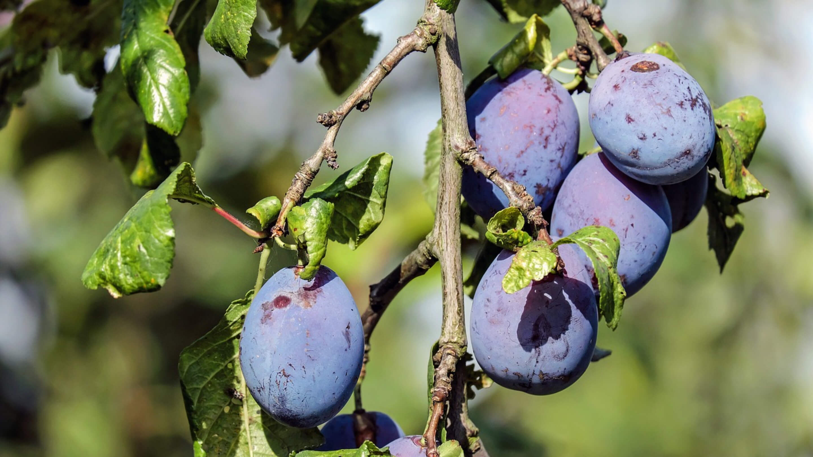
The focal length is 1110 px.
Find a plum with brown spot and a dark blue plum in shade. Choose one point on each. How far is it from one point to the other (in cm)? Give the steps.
Plum with brown spot: at (301, 347), depth ≈ 33.7 cm
Dark blue plum in shade: at (536, 326), depth ≈ 34.6 cm
Gap in the image plane ≈ 7.2 cm
Depth gap = 34.6 − 33.7 = 0.9 cm
Distance = √(gap in the image plane² + depth gap²) = √(7.2² + 0.9²) = 7.3 cm
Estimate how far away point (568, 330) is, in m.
0.345
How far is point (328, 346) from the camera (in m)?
0.340
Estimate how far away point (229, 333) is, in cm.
36.8
